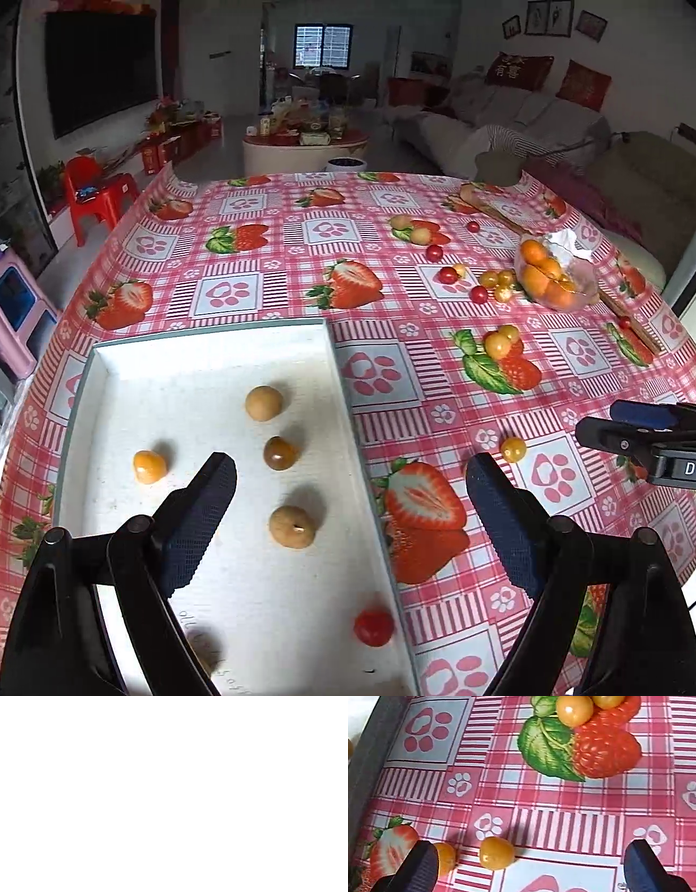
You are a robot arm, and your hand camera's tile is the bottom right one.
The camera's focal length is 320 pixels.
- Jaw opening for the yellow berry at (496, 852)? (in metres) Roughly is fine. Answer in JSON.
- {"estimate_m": 0.02}
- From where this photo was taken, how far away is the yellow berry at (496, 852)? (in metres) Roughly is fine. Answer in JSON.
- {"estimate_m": 0.18}
